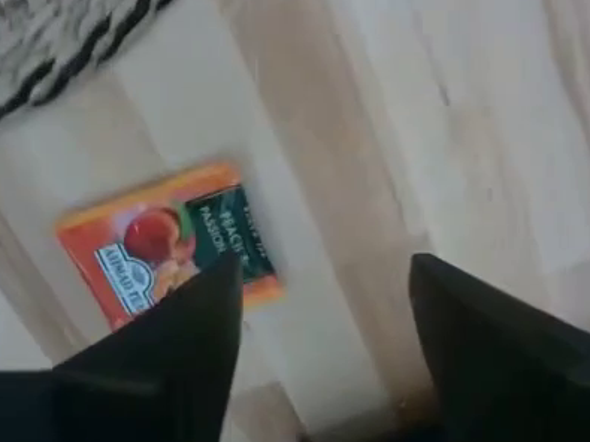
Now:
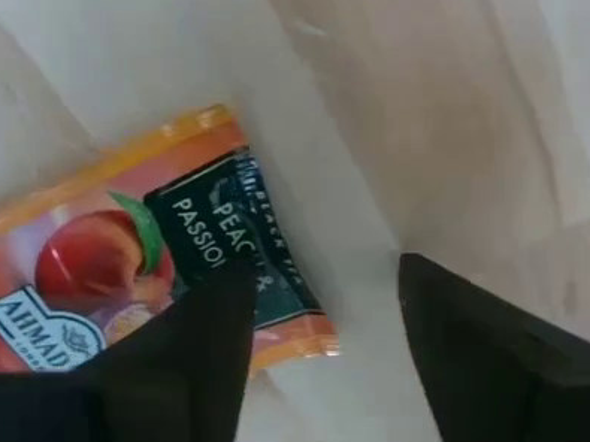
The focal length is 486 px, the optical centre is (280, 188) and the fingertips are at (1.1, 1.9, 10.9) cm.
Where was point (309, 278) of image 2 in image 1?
[269, 254]
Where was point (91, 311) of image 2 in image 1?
[150, 260]
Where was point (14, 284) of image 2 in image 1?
[113, 240]
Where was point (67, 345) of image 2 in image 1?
[133, 277]
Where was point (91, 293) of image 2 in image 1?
[151, 250]
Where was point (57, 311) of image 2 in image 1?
[132, 257]
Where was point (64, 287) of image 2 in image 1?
[138, 245]
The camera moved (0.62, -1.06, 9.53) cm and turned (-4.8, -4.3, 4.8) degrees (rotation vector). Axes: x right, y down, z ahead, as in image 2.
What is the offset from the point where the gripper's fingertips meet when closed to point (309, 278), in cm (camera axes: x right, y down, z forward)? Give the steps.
Match in image 1: (269, 254)
Lens distortion: small
Without the rotation = (269, 254) rotated by (4.8, 4.3, -4.8) degrees = (309, 212)
Shift in y = 212 - 278 = -66 px
Pixels from centre = 212 - 188 = 24 px
Depth = (focal length · move down - pixels from centre · move ahead) / shift = (486 · (-1.06) - 24 · 9.53) / (-66) = (-515.16 - 228.72) / (-66) = -743.88 / (-66) = 11.3 cm
Right of the camera = (x - centre x) · depth / focal length = (309 - 280) · 11.3 / 486 = 0.7 cm
Down from the camera = (y - centre y) · depth / focal length = (278 - 188) · 11.3 / 486 = 2.1 cm
From the fingertips = (right, down, depth) - fingertips = (0.7, 2.1, 11.3) - (1.1, 1.9, 10.9) = (-0.4, 0.2, 0.4) cm
If I closed now, would that point be between the fingertips? yes
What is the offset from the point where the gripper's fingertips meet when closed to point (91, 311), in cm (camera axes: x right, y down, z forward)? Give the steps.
Match in image 1: (150, 260)
Lens distortion: small
Without the rotation = (150, 260) rotated by (4.8, 4.3, -4.8) degrees = (194, 227)
Shift in x = 194 - 91 = 103 px
Pixels from centre = 194 - 280 = -86 px
Depth = (focal length · move right - pixels from centre · move ahead) / shift = (486 · 0.62 - (-86) · 9.53) / 103 = (301.32 - (-819.58)) / 103 = 1120.9 / 103 = 10.9 cm
Right of the camera = (x - centre x) · depth / focal length = (91 - 280) · 10.9 / 486 = -4.2 cm
Down from the camera = (y - centre y) · depth / focal length = (311 - 188) · 10.9 / 486 = 2.8 cm
From the fingertips = (right, down, depth) - fingertips = (-4.2, 2.8, 10.9) - (1.1, 1.9, 10.9) = (-5.3, 0.9, 0.0) cm
If I closed now, would that point be between the fingertips? no
